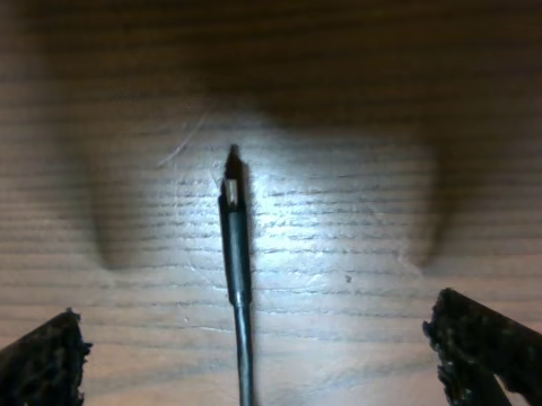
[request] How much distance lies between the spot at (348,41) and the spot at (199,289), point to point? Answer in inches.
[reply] 3.1
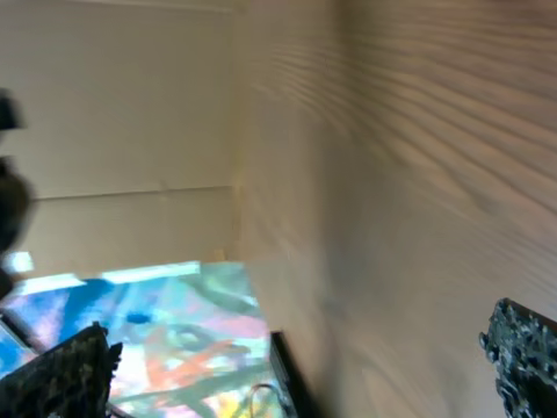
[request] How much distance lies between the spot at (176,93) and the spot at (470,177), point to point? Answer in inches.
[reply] 27.8
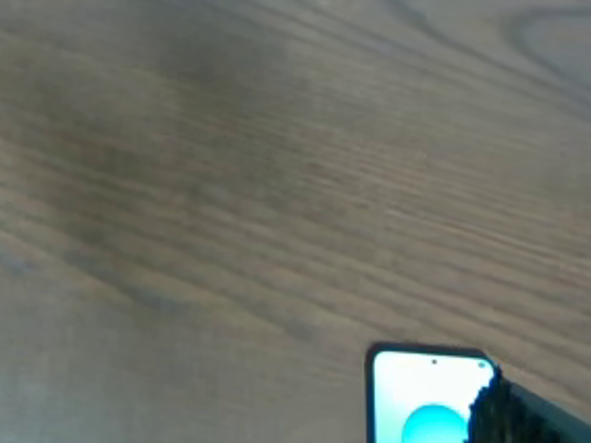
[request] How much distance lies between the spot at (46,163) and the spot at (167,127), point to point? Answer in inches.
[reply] 3.0
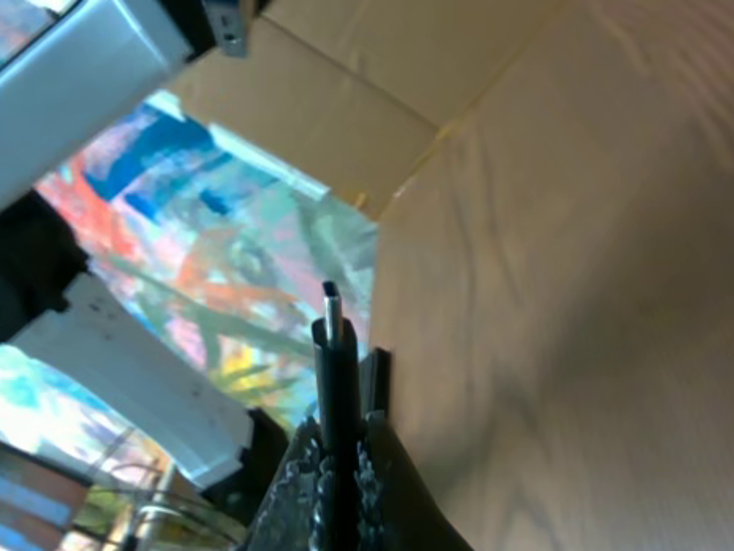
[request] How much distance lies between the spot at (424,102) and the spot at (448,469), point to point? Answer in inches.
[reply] 22.0
